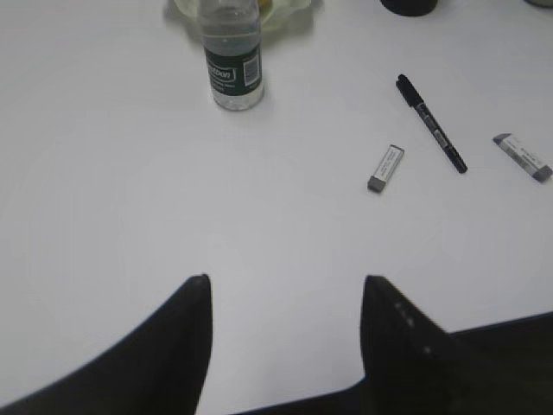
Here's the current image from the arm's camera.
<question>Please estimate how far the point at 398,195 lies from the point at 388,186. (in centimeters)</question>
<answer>My estimate is 1.4 centimeters.</answer>
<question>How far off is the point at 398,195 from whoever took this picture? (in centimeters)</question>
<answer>Around 41.9 centimeters.</answer>
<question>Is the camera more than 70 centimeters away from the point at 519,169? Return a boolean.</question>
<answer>False</answer>
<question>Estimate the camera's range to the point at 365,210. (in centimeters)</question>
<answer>Its depth is about 41.0 centimeters.</answer>
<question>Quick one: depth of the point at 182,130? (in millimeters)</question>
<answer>Roughly 459 millimeters.</answer>
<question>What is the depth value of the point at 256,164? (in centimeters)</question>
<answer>Maybe 43.6 centimeters.</answer>
